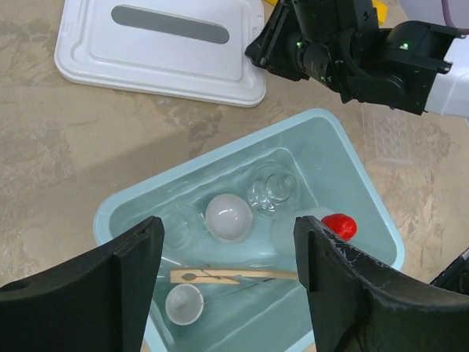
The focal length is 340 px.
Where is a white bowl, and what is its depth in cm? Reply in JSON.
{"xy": [228, 215], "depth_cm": 45.4}
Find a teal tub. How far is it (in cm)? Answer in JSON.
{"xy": [258, 320], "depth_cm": 41.6}
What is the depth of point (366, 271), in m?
0.085
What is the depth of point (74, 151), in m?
0.428
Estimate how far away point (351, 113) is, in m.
0.604
